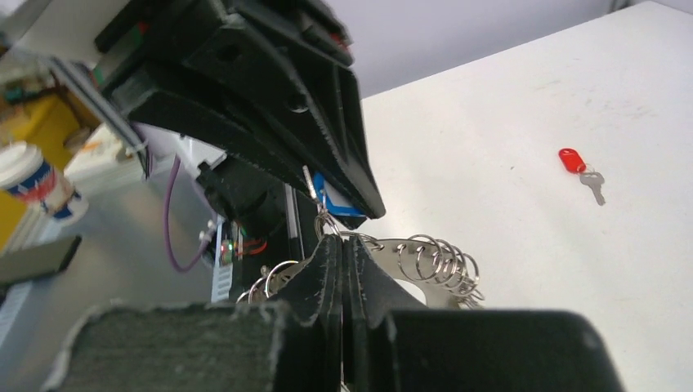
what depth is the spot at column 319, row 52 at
15.3cm.
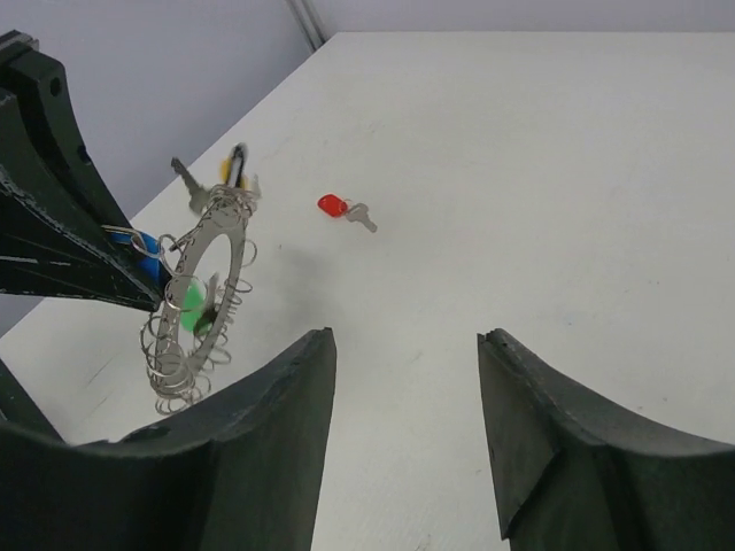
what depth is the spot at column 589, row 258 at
38.4cm.
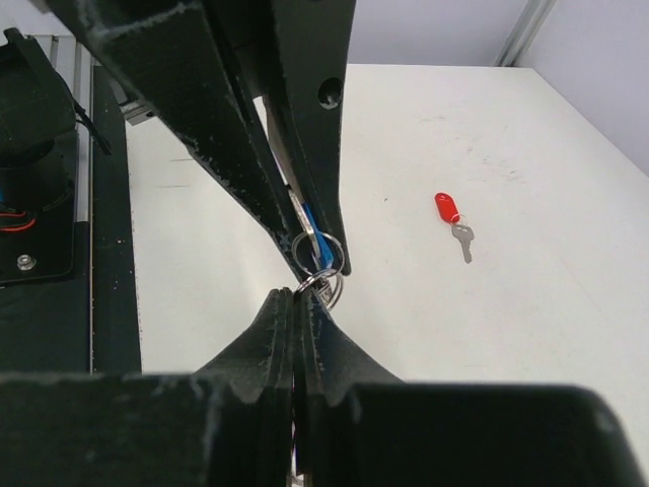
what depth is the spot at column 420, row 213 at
50.1cm.
